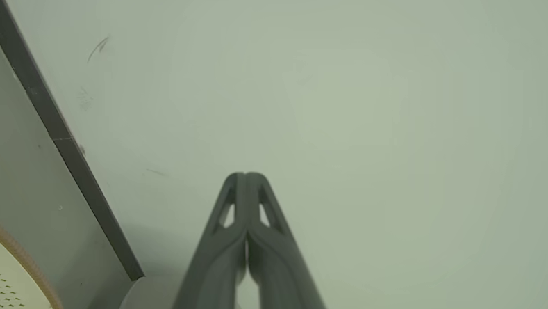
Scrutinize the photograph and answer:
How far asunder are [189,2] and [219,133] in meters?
0.22

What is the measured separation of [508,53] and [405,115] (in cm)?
16.4

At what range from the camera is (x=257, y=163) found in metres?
0.63

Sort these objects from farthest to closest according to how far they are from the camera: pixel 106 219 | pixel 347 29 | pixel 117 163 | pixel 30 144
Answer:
pixel 106 219
pixel 117 163
pixel 30 144
pixel 347 29

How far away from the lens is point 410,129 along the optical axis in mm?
573

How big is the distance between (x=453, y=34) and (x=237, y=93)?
32.6cm

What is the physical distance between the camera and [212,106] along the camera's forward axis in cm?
56.9

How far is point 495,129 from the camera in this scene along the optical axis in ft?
1.83

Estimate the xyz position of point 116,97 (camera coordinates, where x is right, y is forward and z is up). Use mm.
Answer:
(-272, 567, 98)

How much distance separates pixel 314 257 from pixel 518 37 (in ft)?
1.81

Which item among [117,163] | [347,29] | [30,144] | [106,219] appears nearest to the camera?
[347,29]

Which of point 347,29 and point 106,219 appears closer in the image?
point 347,29

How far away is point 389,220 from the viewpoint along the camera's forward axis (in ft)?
2.28

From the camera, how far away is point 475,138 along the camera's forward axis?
571 mm

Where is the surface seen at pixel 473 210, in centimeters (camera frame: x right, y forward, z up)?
(37.3, 66.1, -10.4)

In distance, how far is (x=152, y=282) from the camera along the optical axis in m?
0.68

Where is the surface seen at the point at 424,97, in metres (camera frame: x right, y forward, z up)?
(0.234, 0.537, 0.089)

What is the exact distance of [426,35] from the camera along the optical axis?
0.48 m

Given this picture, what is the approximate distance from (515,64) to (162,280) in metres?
0.71

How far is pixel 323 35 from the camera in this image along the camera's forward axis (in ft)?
1.61

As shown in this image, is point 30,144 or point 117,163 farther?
point 117,163

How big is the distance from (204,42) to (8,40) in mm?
328

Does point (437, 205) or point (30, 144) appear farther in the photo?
point (437, 205)
